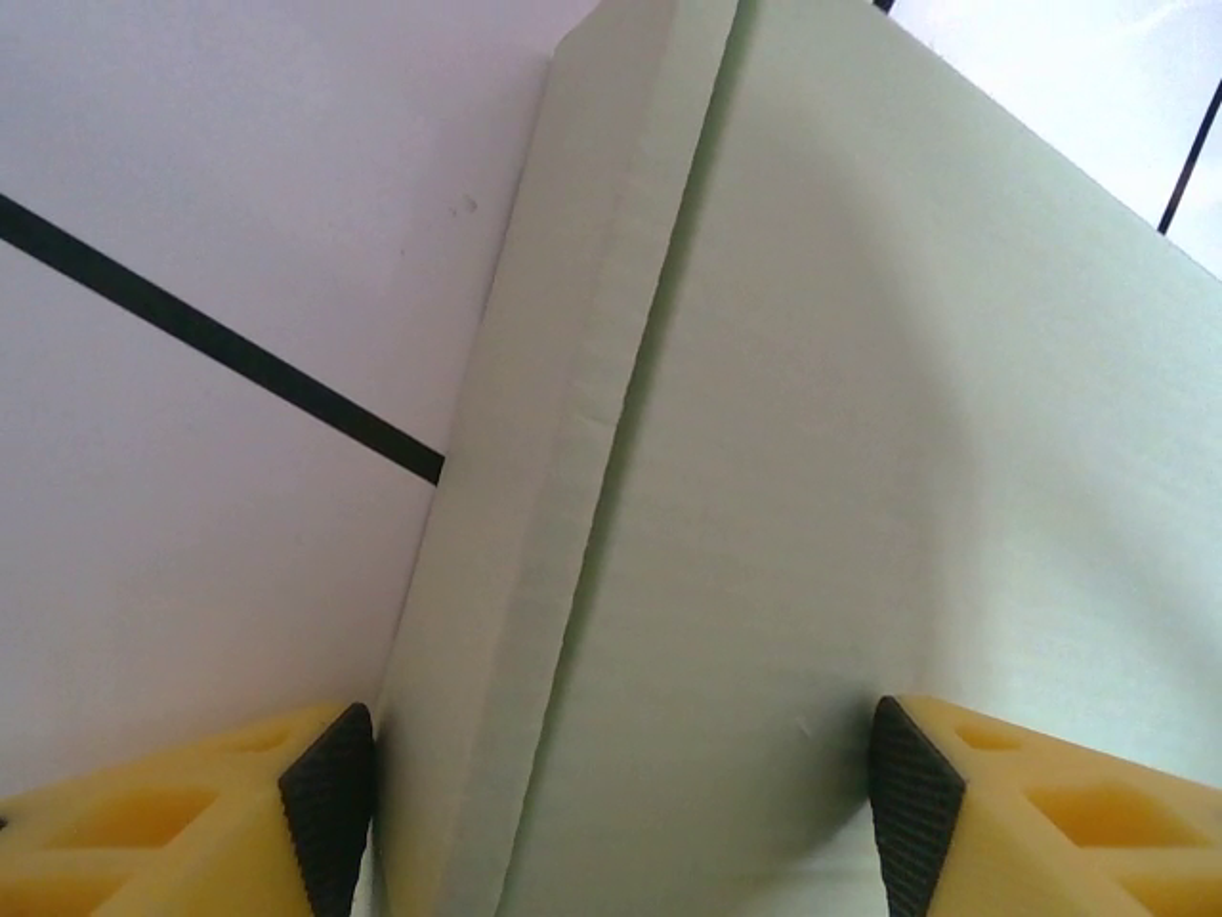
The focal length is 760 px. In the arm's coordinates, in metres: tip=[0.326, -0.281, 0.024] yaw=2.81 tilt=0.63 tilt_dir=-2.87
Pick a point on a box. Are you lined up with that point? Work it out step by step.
Box: at (764, 478)
Spot straight below the gripper: (618, 737)
Gap right in the image ≈ 0.011 m
Gap up in the image ≈ 0.033 m
Image right, in the arm's axes = (cos(yaw), sin(yaw)) = (cos(2.81), sin(2.81)) = (-0.946, 0.326)
Image up, in the arm's axes = (-sin(yaw), cos(yaw)) = (-0.326, -0.946)
Move = gap right × image right + gap up × image up = 0.011 × (-0.946, 0.326) + 0.033 × (-0.326, -0.946) = (-0.021, -0.028) m
Goal = tip + move = (0.326, -0.281) + (-0.021, -0.028) = (0.305, -0.309) m
Length of the move = √((-0.021)² + (-0.028)²) = 0.035 m
Lined up (within 0.02 m)? 0.035 ≥ 0.02, so no
